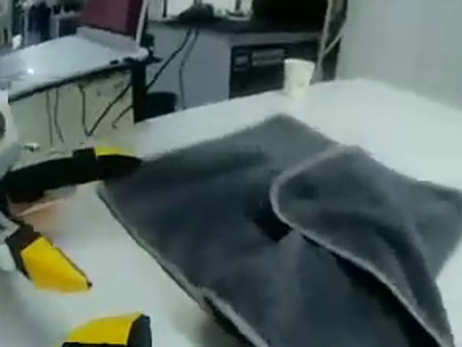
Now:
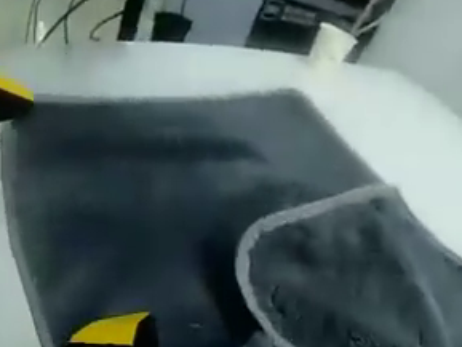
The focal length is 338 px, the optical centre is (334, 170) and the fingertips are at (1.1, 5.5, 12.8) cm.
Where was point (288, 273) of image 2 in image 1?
[302, 202]
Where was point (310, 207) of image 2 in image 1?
[302, 163]
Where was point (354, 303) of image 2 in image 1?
[342, 206]
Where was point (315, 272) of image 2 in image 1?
[317, 198]
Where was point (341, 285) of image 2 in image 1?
[334, 200]
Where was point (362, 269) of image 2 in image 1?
[345, 190]
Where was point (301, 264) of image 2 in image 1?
[308, 197]
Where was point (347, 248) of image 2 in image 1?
[333, 183]
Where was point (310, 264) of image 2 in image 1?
[314, 196]
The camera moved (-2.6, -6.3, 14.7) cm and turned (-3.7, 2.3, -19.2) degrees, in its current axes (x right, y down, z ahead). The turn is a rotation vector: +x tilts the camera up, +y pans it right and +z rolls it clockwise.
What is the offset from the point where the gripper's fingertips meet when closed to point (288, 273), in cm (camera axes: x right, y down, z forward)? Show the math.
Same point in image 1: (302, 202)
Lens distortion: small
Corrected for the turn = (302, 202) rotated by (3.7, -2.3, 19.2) degrees = (283, 166)
Disparity in y = 166 - 273 = -107 px
Pixels from centre = 166 - 170 = -4 px
Depth = (focal length * move down - pixels from centre * move ahead) / disparity = (338 * (-6.3) - (-4) * 14.7) / (-107) = (-2129.4 - (-58.8)) / (-107) = -2070.6 / (-107) = 19.4 cm
Right of the camera: about -2.7 cm
Down from the camera: about 6.1 cm
From the fingertips = (right, down, depth) - fingertips = (-2.7, 6.1, 19.4) - (1.1, 5.5, 12.8) = (-3.8, 0.6, 6.6) cm
Is that point where the fingertips would close? no
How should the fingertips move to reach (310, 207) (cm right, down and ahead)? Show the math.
Same point in image 1: (302, 163)
Lens distortion: small
Corrected for the turn = (302, 163) rotated by (3.7, -2.3, 19.2) degrees = (296, 129)
Disparity in y = 129 - 207 = -78 px
Pixels from centre = 129 - 170 = -41 px
Depth = (focal length * move down - pixels from centre * move ahead) / disparity = (338 * (-6.3) - (-41) * 14.7) / (-78) = (-2129.4 - (-602.7)) / (-78) = -1526.7 / (-78) = 19.6 cm
Right of the camera = (x - centre x) * depth / focal length = (310 - 334) * 19.6 / 338 = -1.4 cm
Down from the camera = (y - centre y) * depth / focal length = (207 - 170) * 19.6 / 338 = 2.1 cm
From the fingertips = (right, down, depth) - fingertips = (-1.4, 2.1, 19.6) - (1.1, 5.5, 12.8) = (-2.5, -3.4, 6.8) cm
Is that point where the fingertips would close? no
